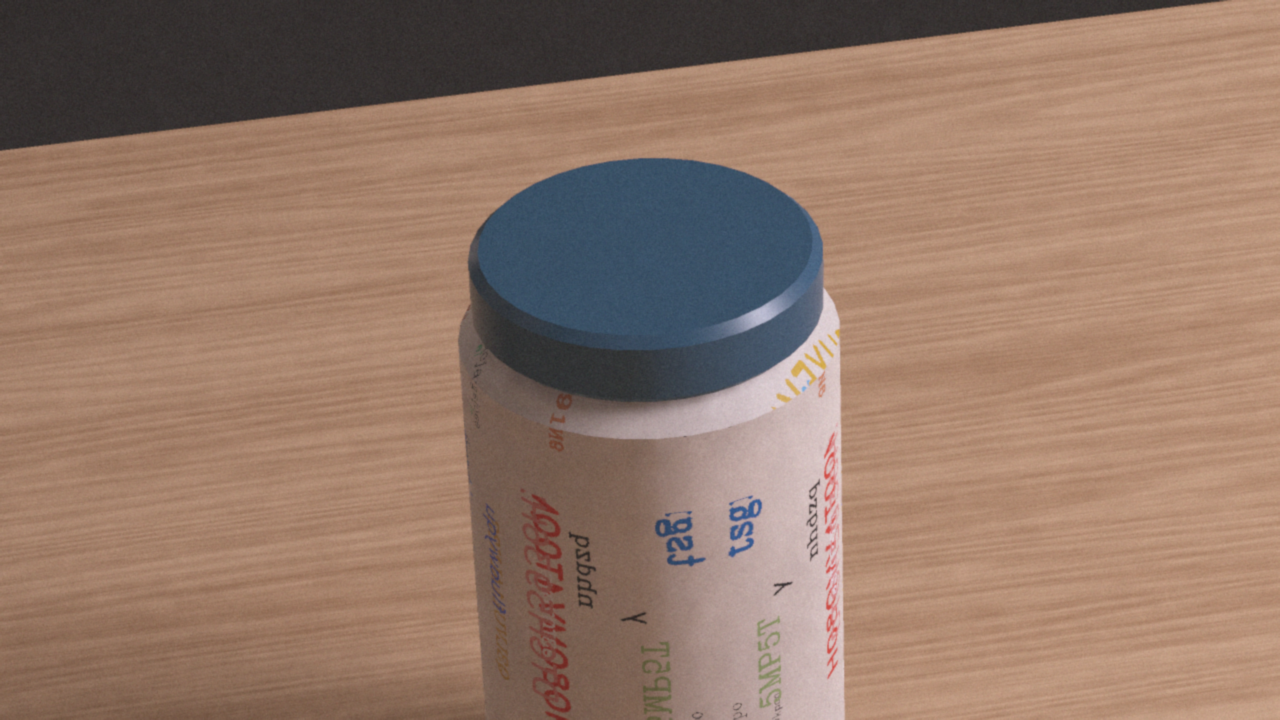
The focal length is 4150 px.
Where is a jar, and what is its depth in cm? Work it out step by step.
Pixel: (654, 449)
Endpoints: (465, 442), (840, 437)
Size in the image = sqrt((840 - 465)^2 + (442 - 437)^2) = 375 px
Actual size ≈ 7.3 cm
Distance from the camera = focal length * actual size / size in the image = 4150 * 7.3 / 375 = 80.8 cm
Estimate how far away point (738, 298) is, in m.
0.780
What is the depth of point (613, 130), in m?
1.116
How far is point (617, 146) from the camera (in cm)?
110.9
